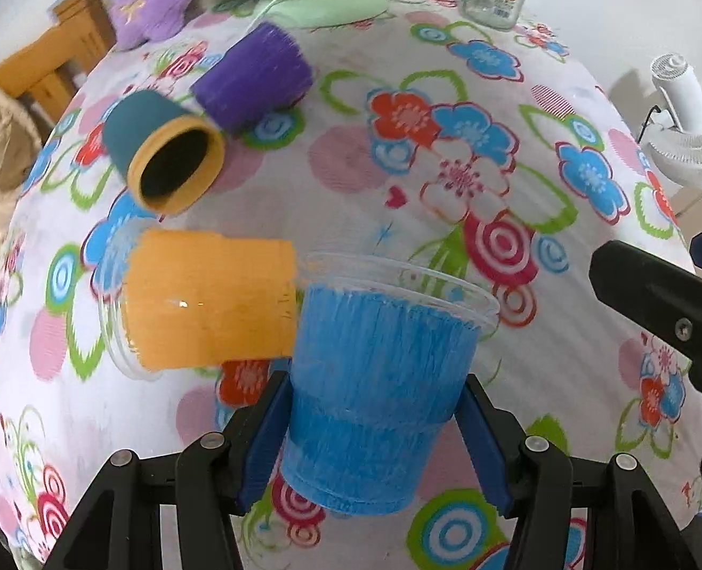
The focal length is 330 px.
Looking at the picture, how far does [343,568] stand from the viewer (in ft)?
0.412

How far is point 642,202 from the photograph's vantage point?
207 millimetres

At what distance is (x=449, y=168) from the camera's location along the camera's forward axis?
0.209 m

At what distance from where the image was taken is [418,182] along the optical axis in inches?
8.02

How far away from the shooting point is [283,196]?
0.200 metres

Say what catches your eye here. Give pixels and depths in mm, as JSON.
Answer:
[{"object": "blue plastic cup", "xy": [374, 395], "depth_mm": 87}, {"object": "flowered tablecloth", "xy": [475, 177], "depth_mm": 208}]

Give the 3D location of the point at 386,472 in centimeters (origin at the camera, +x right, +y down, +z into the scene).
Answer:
(1.0, 5.8, 8.9)

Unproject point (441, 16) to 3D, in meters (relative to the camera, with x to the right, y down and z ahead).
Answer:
(0.109, -0.349, 0.306)

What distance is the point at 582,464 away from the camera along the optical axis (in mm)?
60

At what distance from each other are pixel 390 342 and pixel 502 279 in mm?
124

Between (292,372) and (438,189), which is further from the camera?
(438,189)

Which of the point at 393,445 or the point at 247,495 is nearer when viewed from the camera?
the point at 247,495

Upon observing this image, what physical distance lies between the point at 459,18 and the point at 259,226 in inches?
15.27

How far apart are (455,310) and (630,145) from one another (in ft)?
1.153

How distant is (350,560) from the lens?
0.418 feet

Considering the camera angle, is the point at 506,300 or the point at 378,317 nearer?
the point at 378,317

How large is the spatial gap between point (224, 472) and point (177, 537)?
0.140 metres

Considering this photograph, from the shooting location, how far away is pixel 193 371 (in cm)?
16.4
